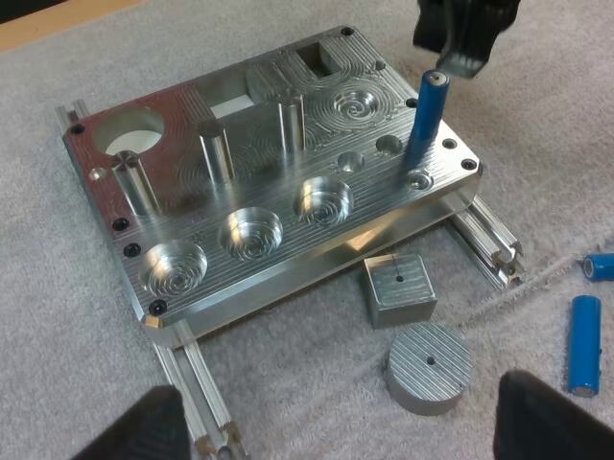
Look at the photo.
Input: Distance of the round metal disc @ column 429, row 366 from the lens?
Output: approximately 0.349 metres
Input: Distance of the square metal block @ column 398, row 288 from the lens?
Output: approximately 0.378 metres
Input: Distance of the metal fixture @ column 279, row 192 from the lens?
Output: approximately 0.388 metres
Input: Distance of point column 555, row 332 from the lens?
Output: approximately 0.391 metres
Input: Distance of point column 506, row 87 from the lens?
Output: approximately 0.521 metres
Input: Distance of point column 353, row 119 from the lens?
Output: approximately 0.423 metres
